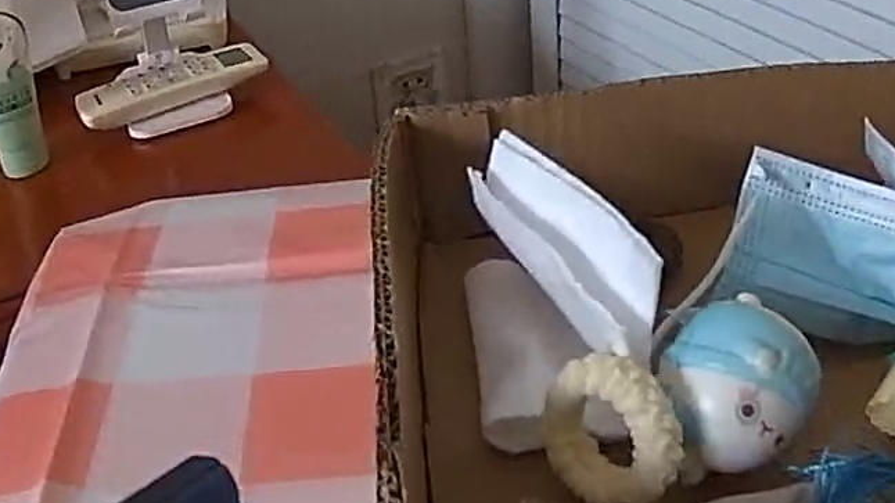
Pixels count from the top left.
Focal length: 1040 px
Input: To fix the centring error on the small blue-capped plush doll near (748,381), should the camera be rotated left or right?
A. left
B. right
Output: B
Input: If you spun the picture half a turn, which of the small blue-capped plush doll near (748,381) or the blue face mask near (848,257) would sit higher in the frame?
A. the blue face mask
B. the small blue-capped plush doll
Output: B
